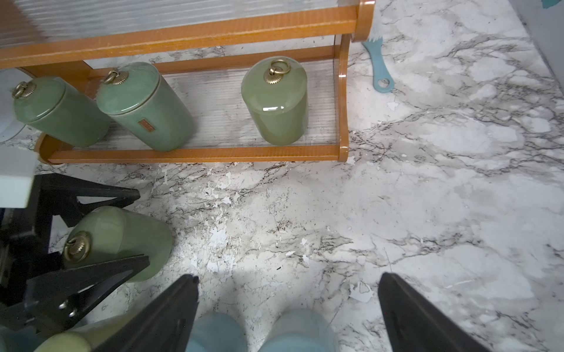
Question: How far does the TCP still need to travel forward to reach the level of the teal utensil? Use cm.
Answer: 29.4

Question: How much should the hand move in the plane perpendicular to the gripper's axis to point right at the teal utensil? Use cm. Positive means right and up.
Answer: (+15.3, +8.6)

